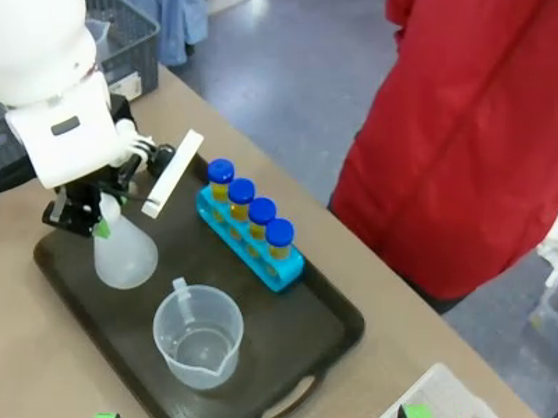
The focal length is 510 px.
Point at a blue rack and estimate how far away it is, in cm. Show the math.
Location: (278, 273)
Edge pixels: (203, 188), (295, 280)
Size in the image = sqrt((295 - 203)^2 + (280 - 188)^2) = 130 px
Real size: about 17.6 cm
Depth = focal length * real size / size in the image = 510 * 17.6 / 130 = 69.0 cm
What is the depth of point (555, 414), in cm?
149.4
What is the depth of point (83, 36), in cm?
31.4
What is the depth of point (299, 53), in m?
2.217
